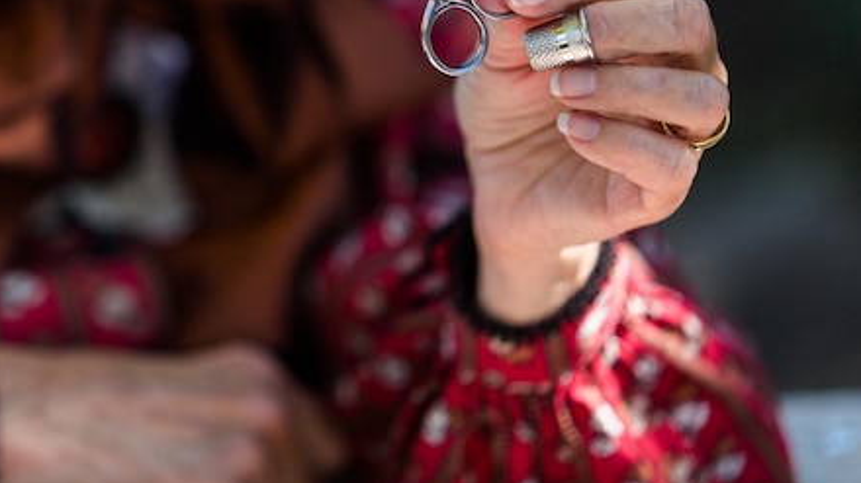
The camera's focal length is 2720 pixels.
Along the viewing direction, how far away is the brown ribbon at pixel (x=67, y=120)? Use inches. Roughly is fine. The camera is 50 in from the brown ribbon at pixel (x=67, y=120).
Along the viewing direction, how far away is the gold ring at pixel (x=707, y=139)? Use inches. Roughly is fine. The camera is 38 in from the gold ring at pixel (x=707, y=139).
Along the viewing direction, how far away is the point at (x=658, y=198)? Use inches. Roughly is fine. The camera is 38 in from the point at (x=658, y=198).
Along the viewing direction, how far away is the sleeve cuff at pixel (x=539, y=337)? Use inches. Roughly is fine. The camera is 41 in from the sleeve cuff at pixel (x=539, y=337).
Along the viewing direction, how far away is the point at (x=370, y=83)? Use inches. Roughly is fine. The camera is 50 in from the point at (x=370, y=83).
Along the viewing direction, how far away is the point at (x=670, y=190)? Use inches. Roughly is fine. The camera is 38 in from the point at (x=670, y=190).
